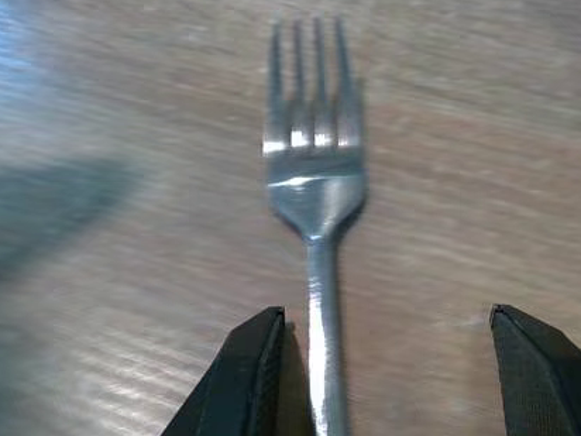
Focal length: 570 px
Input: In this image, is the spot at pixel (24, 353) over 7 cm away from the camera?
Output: Yes
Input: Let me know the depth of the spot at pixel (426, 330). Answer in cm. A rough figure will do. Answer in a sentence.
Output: It's 10 cm away.
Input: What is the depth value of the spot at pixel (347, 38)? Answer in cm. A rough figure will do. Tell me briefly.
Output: Estimated at 15 cm.
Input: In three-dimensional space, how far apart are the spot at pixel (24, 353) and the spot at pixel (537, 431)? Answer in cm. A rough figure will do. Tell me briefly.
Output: Just about 9 cm.
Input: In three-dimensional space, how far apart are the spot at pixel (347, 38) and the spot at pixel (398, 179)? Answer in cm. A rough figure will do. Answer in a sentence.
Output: That's roughly 5 cm.
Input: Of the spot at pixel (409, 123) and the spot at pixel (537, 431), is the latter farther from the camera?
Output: No
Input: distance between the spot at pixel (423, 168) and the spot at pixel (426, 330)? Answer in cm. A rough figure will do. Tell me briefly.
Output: Just about 4 cm.
